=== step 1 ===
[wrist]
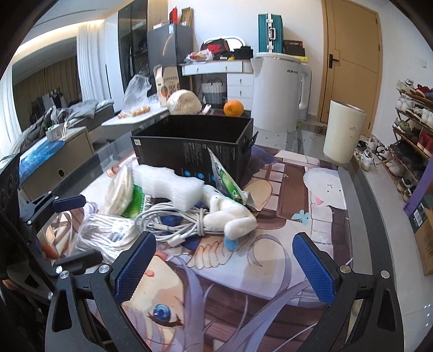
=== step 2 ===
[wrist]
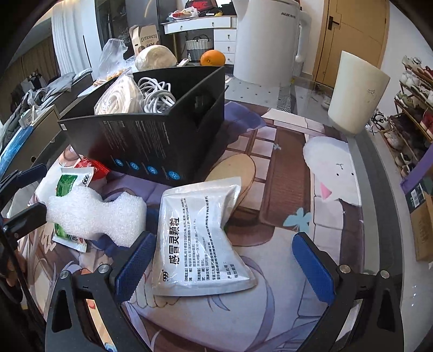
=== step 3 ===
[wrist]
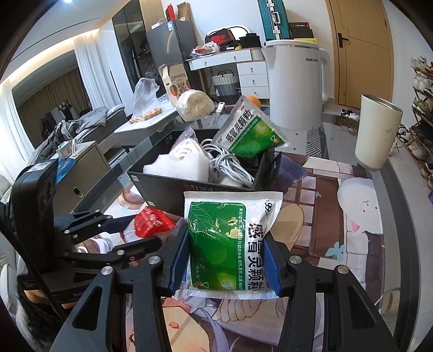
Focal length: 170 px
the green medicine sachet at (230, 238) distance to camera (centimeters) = 10.1
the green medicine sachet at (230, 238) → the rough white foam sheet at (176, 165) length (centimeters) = 11.5
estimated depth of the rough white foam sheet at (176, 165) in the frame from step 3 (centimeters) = 18.2
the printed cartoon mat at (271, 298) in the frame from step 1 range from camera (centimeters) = 12.2
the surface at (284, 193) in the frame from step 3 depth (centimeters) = 22.3
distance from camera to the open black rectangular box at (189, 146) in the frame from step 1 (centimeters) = 20.6
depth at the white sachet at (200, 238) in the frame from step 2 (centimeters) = 10.2
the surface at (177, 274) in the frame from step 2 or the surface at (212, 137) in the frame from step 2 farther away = surface at (212, 137) in the frame from step 2
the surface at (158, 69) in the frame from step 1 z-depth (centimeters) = 96.3
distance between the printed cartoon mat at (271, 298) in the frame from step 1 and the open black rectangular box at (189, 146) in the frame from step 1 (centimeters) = 19.5
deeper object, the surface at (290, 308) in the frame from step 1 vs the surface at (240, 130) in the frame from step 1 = surface at (240, 130) in the frame from step 1
